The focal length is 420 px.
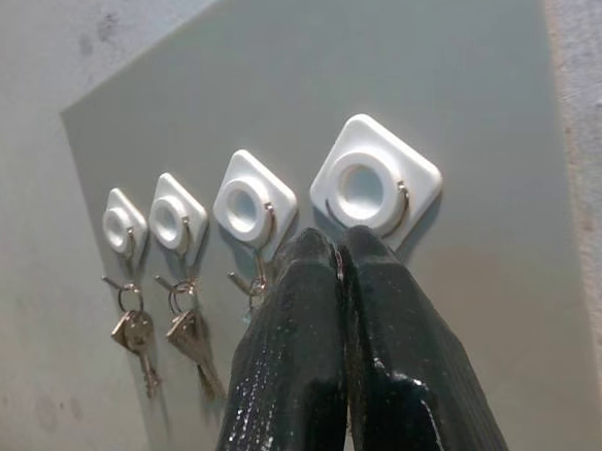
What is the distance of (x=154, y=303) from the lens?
0.273 meters

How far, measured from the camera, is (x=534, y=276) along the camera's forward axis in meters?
0.124

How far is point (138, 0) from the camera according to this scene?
218 millimetres

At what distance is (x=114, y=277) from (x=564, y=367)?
277mm

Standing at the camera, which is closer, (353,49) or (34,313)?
(353,49)

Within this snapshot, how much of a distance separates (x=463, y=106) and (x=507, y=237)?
0.042 metres

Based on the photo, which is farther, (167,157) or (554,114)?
(167,157)

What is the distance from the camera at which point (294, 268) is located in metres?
0.075

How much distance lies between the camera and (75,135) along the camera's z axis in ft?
0.948

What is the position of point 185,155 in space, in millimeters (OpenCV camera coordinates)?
(-60, -36, 213)

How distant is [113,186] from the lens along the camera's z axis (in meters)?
0.266

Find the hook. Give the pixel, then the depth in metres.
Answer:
(371, 191), 0.144 metres

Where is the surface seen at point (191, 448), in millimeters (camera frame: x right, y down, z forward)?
(-75, 153, 285)

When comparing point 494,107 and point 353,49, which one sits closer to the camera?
point 494,107

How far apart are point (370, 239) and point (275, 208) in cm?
8.9

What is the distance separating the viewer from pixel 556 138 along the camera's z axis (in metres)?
0.114

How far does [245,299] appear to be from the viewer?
0.210m

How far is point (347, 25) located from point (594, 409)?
14.4 centimetres
